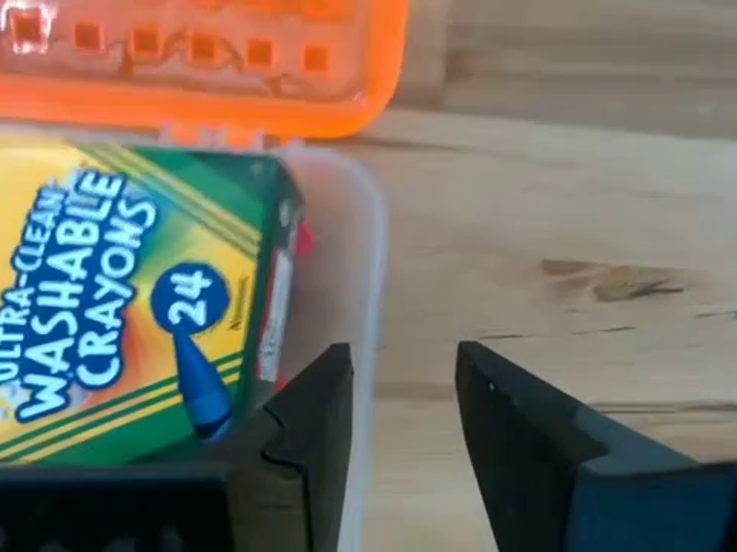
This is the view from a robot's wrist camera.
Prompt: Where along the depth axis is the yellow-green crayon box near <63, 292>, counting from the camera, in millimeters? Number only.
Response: 98

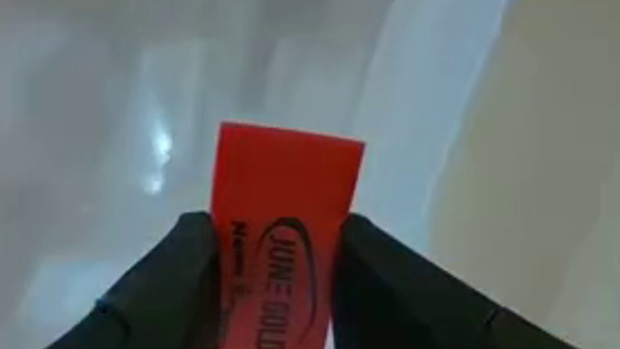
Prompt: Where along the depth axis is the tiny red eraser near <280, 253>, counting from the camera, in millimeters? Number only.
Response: 103

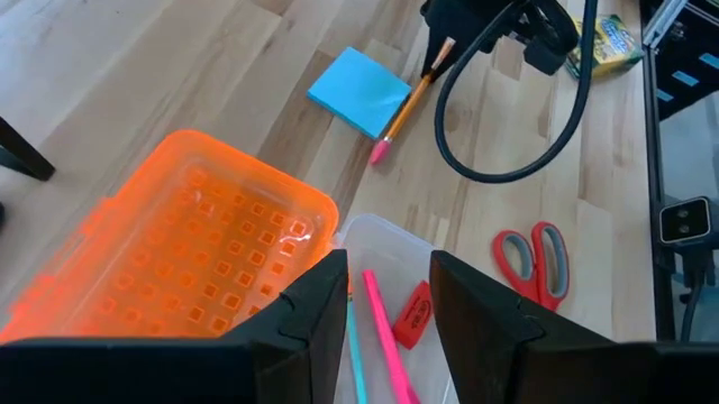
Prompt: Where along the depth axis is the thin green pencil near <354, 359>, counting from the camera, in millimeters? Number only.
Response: 260

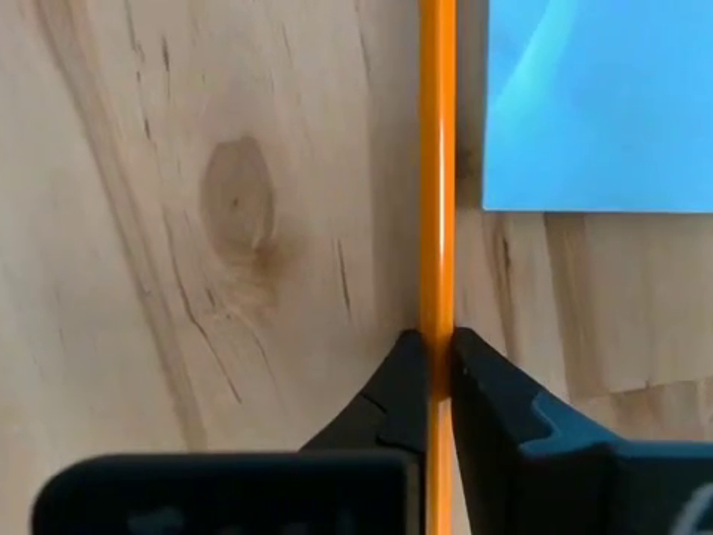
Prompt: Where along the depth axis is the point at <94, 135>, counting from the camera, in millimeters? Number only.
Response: 109

